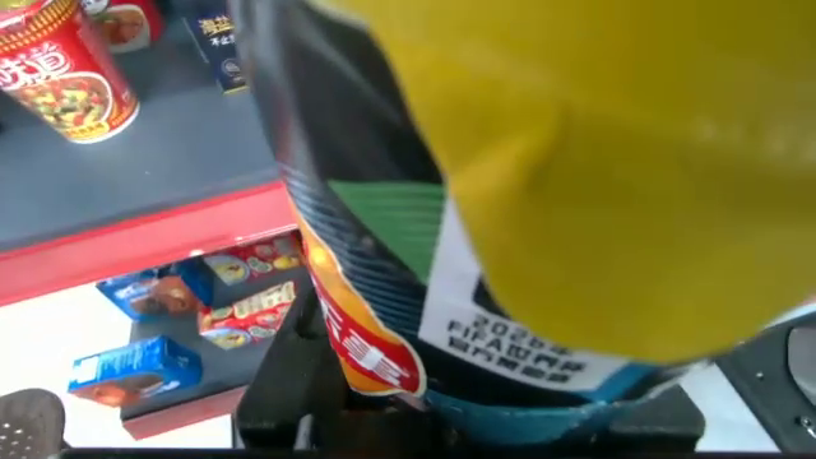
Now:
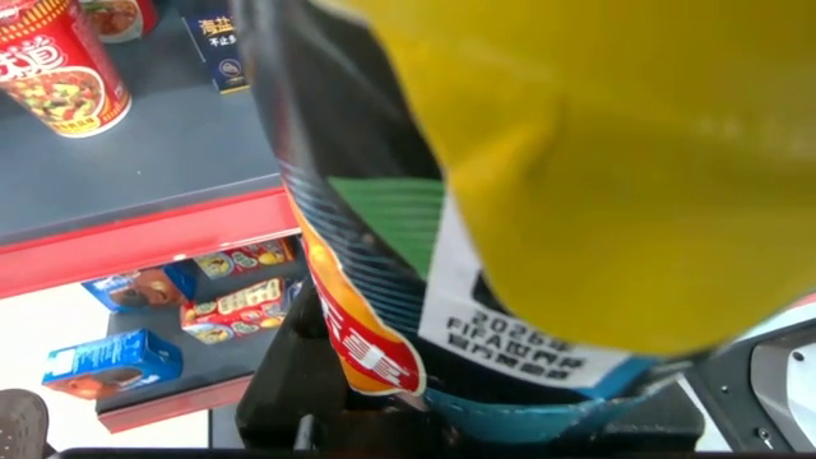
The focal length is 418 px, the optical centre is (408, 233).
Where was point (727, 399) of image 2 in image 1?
[763, 387]
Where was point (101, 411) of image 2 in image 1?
[125, 418]
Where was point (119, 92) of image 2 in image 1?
[126, 96]
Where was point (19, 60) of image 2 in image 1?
[28, 67]
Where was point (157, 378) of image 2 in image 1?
[178, 384]
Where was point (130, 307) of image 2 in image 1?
[150, 316]
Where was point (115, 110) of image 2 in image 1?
[123, 114]
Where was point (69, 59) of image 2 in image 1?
[76, 64]
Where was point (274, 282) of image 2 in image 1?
[289, 285]
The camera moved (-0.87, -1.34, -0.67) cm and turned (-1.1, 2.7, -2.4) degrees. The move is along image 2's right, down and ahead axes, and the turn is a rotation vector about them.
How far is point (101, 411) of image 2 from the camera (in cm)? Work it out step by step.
Match in image 1: (125, 418)
Lens distortion: small
With the camera's turn undone = (125, 418) rotated by (1.1, -2.7, 2.4) degrees = (90, 402)
Disparity in x = 90 - 101 = -11 px
Pixels from centre = 90 - 408 = -318 px
Depth = (focal length × move right - pixels from centre × move ahead) / disparity = (418 × (-0.87) - (-318) × (-0.67)) / (-11) = (-363.66 - 213.06) / (-11) = -576.72 / (-11) = 52.4 cm
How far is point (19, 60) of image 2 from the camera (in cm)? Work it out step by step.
Match in image 1: (28, 67)
Lens distortion: small
With the camera's turn undone = (28, 67) rotated by (1.1, -2.7, 2.4) degrees = (-5, 33)
Disparity in y = 33 - 60 = -27 px
Pixels from centre = 33 - 233 = -200 px
Depth = (focal length × move down - pixels from centre × move ahead) / disparity = (418 × (-1.34) - (-200) × (-0.67)) / (-27) = (-560.12 - 134) / (-27) = -694.12 / (-27) = 25.7 cm
